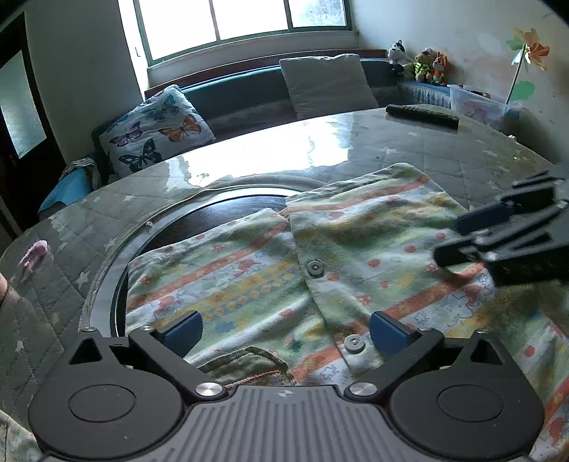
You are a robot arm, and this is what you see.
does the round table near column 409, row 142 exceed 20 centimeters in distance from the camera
Yes
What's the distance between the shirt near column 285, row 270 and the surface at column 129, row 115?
Approximately 164.9 centimeters
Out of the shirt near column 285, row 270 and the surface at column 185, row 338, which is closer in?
The surface at column 185, row 338
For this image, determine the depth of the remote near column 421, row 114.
Approximately 44.9 centimeters
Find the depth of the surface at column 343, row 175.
Approximately 31.0 centimeters
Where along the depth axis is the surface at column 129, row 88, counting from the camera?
Approximately 134.3 centimeters
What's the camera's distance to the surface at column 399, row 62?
Approximately 160.8 centimeters
